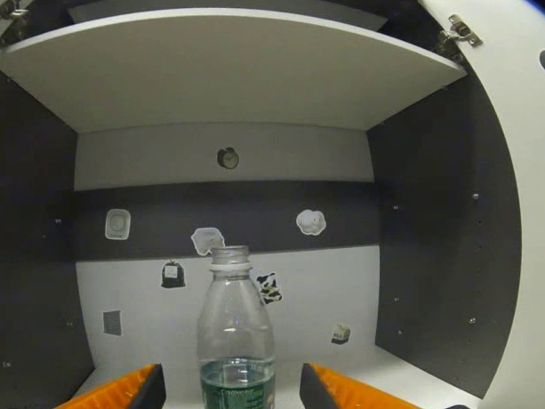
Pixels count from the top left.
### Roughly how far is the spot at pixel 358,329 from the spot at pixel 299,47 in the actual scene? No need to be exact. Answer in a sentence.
Taking depth into account, the spot at pixel 358,329 and the spot at pixel 299,47 are 47cm apart.

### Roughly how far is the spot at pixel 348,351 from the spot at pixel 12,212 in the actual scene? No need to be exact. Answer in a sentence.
Taking depth into account, the spot at pixel 348,351 and the spot at pixel 12,212 are 53cm apart.

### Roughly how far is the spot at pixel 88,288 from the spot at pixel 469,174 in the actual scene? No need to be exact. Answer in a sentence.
Taking depth into account, the spot at pixel 88,288 and the spot at pixel 469,174 are 53cm apart.

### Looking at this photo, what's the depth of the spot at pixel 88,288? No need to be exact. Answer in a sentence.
The spot at pixel 88,288 appears at a camera distance of 33cm.

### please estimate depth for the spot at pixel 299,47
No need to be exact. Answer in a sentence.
From the lens, the spot at pixel 299,47 is about 25cm away.

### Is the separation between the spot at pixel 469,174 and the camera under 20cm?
no

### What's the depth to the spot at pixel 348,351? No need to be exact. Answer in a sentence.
The camera is separated from the spot at pixel 348,351 by 42cm.

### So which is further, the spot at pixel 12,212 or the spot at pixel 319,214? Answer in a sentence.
As for the spot at pixel 12,212 and the spot at pixel 319,214, the farther away is the spot at pixel 319,214.

